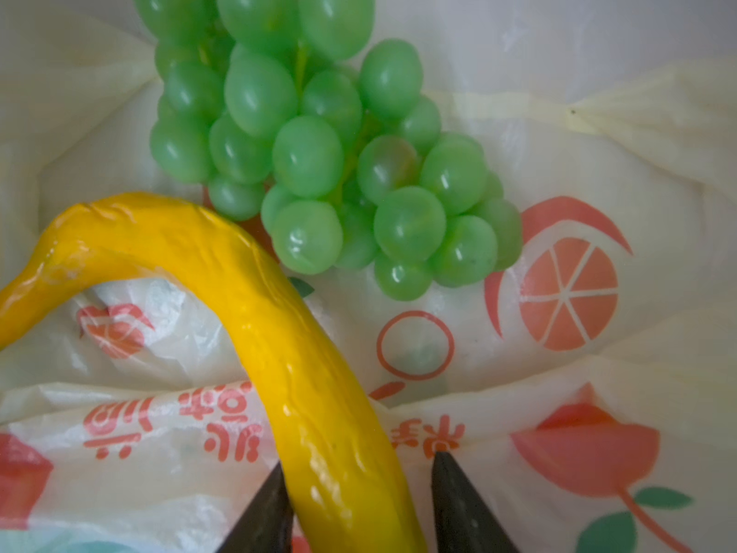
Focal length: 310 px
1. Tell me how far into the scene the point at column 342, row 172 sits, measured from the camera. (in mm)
approx. 89 mm
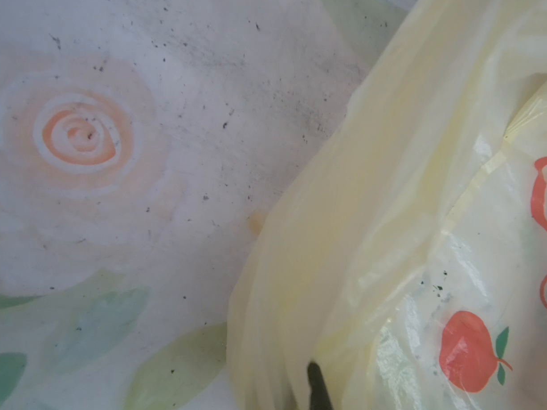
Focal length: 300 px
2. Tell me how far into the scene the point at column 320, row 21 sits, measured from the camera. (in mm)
approx. 177 mm
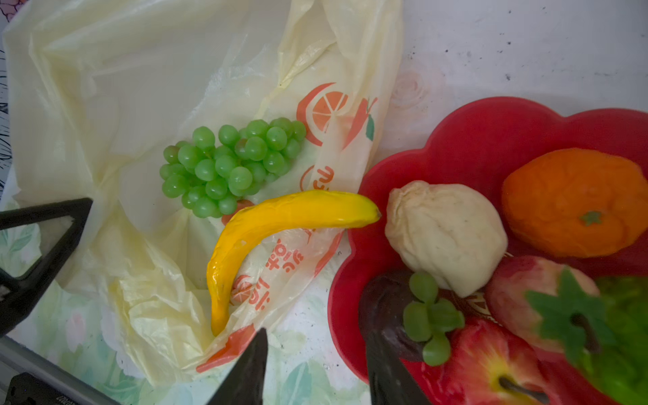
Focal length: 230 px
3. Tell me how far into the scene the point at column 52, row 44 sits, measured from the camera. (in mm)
approx. 137 mm
